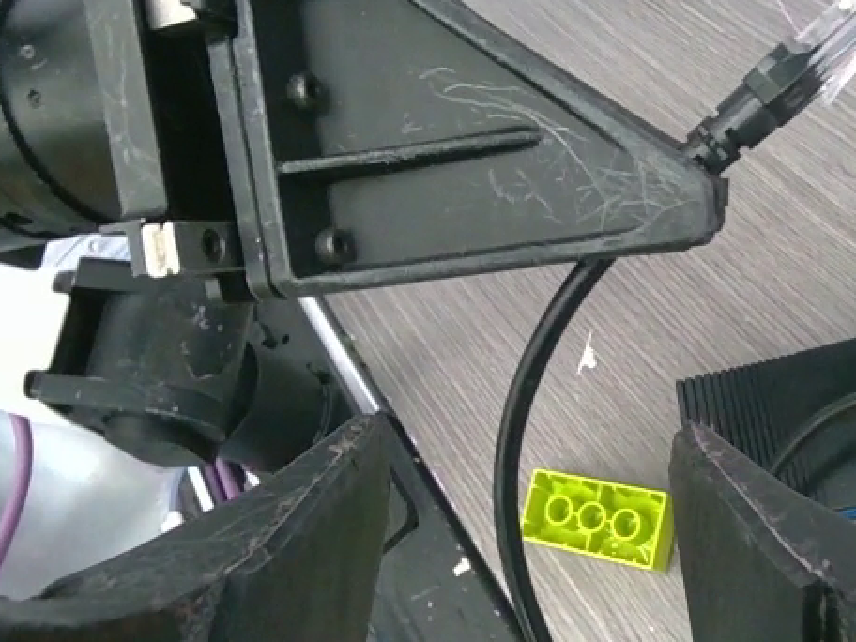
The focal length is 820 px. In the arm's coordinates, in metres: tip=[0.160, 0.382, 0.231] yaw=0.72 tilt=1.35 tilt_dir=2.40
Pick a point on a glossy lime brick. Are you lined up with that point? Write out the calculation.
Glossy lime brick: at (605, 520)
Where the gripper would land, going straight down: (770, 601)
Gap right in the picture ~ -0.061 m
Gap up in the picture ~ 0.035 m
Picture right, in the arm's axes = (cos(yaw), sin(yaw)) = (cos(0.72), sin(0.72)) = (0.752, 0.659)
Picture up, in the arm's axes = (-sin(yaw), cos(yaw)) = (-0.659, 0.752)
Move = gap right * picture right + gap up * picture up = -0.061 * (0.752, 0.659) + 0.035 * (-0.659, 0.752) = (-0.069, -0.014) m
Goal = tip + move = (0.160, 0.382) + (-0.069, -0.014) = (0.091, 0.368) m
Length of the move = sqrt((-0.069)**2 + (-0.014)**2) = 0.070 m
Lined up (within 0.02 m)? 0.070 >= 0.02, so no
